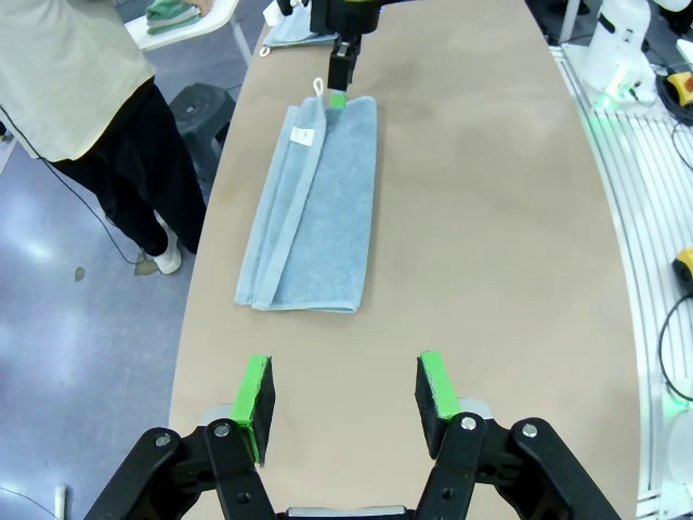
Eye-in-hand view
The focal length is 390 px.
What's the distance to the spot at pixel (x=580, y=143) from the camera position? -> 0.515 meters.
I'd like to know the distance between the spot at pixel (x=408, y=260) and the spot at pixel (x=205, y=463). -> 0.418 meters.
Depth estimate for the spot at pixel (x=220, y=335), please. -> 0.487 meters.
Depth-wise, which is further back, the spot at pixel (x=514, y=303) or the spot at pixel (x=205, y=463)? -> The spot at pixel (x=514, y=303).
